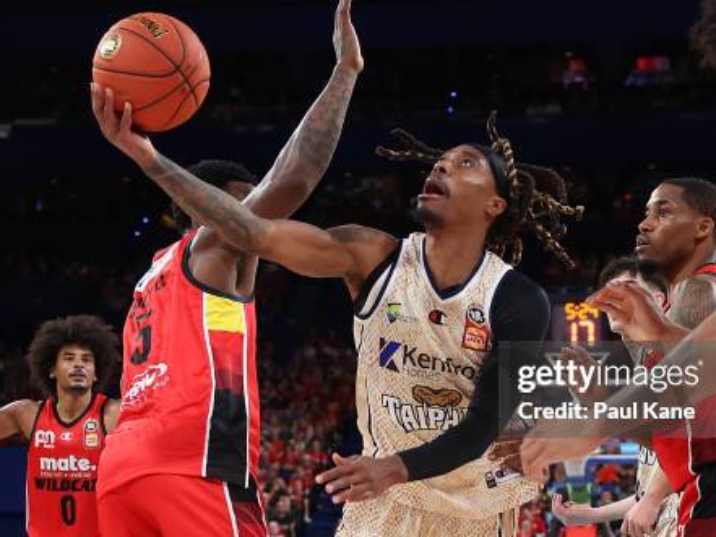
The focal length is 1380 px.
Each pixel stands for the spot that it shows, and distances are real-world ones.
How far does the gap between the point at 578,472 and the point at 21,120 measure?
1630 cm

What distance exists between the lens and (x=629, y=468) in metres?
16.0

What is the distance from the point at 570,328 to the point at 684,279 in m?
8.50

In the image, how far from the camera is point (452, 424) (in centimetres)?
486

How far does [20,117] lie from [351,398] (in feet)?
26.9

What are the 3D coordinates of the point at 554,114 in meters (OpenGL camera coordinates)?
(3.14, 2.47, -22.01)

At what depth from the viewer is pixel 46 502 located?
299 inches

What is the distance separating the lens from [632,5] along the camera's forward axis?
2042 centimetres

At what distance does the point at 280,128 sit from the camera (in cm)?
2181

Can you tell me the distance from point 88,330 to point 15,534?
403 inches

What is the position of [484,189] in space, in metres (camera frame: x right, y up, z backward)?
(0.47, 0.30, -5.12)

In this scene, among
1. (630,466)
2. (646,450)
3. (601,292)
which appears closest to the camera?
(601,292)

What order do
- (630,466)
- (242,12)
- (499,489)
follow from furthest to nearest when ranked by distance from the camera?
(242,12) → (630,466) → (499,489)

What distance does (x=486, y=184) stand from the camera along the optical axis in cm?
513

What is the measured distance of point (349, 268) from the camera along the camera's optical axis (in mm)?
4778

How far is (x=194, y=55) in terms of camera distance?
512 cm

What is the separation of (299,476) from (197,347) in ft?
38.5

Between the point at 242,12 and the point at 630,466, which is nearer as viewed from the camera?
the point at 630,466

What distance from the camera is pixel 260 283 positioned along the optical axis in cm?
2361

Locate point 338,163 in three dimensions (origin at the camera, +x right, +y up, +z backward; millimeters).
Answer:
(-314, 1706, -22353)

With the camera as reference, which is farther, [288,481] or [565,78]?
[565,78]

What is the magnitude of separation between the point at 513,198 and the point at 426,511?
122 centimetres

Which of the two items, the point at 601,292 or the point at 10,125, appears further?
the point at 10,125
